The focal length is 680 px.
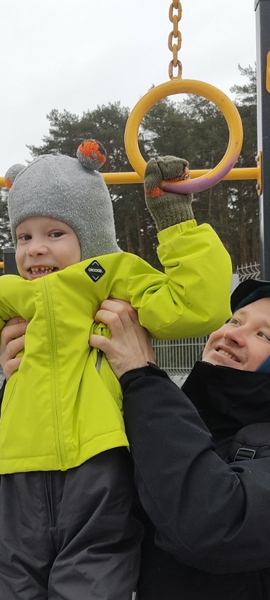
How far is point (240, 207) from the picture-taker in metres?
19.3

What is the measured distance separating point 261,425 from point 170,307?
0.30 meters

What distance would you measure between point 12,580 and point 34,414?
318 millimetres

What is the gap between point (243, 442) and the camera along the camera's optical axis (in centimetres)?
132

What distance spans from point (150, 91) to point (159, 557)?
1.00 meters

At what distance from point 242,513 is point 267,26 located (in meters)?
1.66

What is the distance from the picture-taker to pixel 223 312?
4.33 feet

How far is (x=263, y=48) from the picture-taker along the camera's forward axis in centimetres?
222

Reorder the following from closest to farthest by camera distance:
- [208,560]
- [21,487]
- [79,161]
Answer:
[208,560]
[21,487]
[79,161]

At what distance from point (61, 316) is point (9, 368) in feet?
0.55

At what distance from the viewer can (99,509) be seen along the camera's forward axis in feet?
3.93

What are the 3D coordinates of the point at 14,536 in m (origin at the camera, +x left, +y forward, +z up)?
(0.23, 1.27, -0.46)

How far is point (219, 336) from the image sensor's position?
145 centimetres

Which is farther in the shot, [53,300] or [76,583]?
[53,300]

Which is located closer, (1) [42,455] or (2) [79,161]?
(1) [42,455]

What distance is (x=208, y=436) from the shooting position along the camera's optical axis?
119cm

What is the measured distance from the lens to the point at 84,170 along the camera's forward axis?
1575 millimetres

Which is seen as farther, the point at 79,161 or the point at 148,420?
the point at 79,161

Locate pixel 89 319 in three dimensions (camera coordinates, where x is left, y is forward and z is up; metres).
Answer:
(0.09, 1.41, -0.04)

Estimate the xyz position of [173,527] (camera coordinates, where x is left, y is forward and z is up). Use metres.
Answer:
(-0.06, 1.09, -0.37)

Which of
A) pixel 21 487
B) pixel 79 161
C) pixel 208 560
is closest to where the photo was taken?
pixel 208 560

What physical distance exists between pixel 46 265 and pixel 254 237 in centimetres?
1842

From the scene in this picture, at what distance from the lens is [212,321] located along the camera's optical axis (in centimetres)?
131
